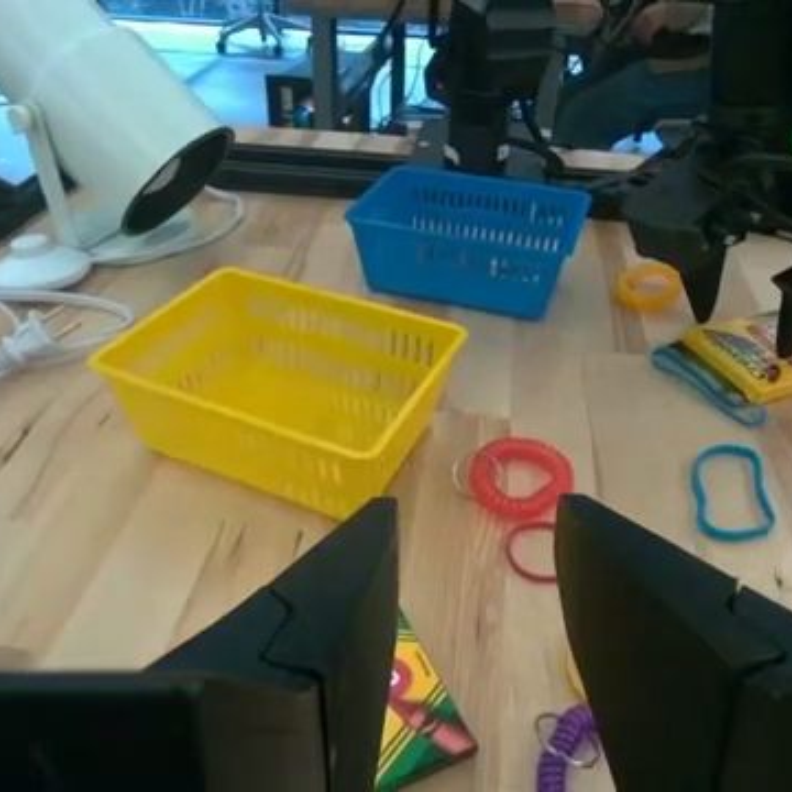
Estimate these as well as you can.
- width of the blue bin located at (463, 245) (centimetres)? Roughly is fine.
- 14 centimetres
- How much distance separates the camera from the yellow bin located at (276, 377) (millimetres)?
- 417 millimetres
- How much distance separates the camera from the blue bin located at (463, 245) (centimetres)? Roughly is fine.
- 46 centimetres
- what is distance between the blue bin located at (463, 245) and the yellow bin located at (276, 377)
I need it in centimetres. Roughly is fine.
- 15 centimetres
